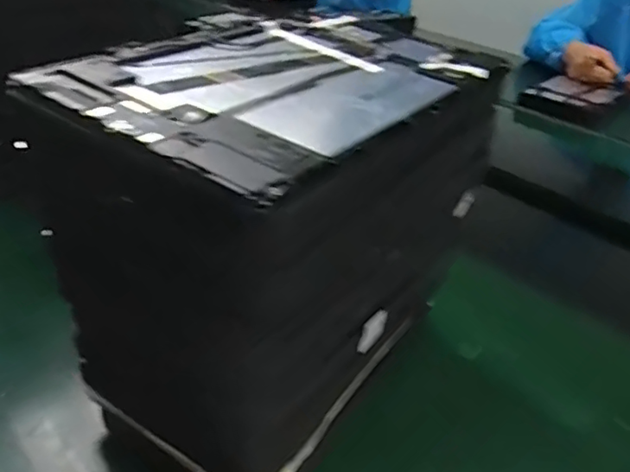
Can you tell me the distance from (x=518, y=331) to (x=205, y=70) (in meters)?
0.440

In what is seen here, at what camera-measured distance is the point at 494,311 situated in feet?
1.949

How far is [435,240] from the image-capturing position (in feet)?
1.226

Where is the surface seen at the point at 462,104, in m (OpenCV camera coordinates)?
(0.078, -0.070, 0.299)

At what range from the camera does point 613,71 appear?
115.4 centimetres

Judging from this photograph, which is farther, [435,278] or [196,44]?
[435,278]

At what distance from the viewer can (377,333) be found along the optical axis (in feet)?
1.141

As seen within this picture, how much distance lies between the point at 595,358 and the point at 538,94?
0.697 metres

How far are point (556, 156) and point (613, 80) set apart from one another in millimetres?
210

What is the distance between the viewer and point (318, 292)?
11.30 inches

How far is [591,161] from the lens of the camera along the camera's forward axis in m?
1.311

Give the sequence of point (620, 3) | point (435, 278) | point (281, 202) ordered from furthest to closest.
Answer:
point (620, 3) > point (435, 278) > point (281, 202)

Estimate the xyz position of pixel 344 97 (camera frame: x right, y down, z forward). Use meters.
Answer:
(0.015, -0.069, 0.281)

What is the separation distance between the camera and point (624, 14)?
4.210ft

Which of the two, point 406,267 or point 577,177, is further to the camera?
point 577,177

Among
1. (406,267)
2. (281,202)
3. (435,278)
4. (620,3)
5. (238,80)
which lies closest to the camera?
(281,202)

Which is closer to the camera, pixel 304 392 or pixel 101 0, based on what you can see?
pixel 304 392

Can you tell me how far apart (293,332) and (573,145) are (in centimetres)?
121.6

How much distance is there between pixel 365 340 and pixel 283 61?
0.170 m

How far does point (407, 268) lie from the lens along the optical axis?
35.6 cm

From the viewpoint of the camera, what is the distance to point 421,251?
365 mm

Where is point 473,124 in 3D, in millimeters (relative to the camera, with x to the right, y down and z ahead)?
(94, -66, 334)

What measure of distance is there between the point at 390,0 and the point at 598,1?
67.0cm
